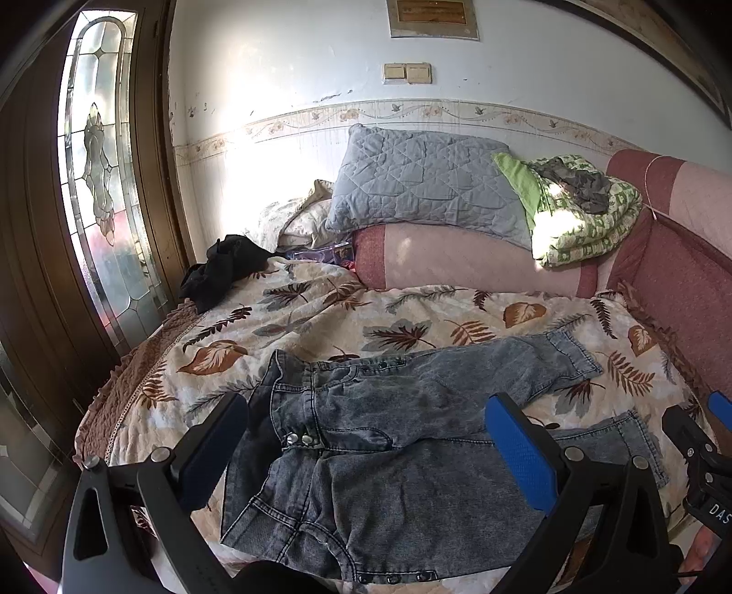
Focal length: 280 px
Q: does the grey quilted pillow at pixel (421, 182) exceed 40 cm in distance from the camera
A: yes
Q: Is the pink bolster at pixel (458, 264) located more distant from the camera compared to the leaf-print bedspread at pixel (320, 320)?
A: yes
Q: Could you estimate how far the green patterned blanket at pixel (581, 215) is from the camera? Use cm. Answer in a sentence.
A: From the viewpoint of this photo, the green patterned blanket at pixel (581, 215) is 55.4 cm away.
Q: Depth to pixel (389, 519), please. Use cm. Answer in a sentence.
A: Seen from the camera, pixel (389, 519) lies at a depth of 26.0 cm.
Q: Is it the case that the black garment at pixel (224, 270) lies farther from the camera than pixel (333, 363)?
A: yes
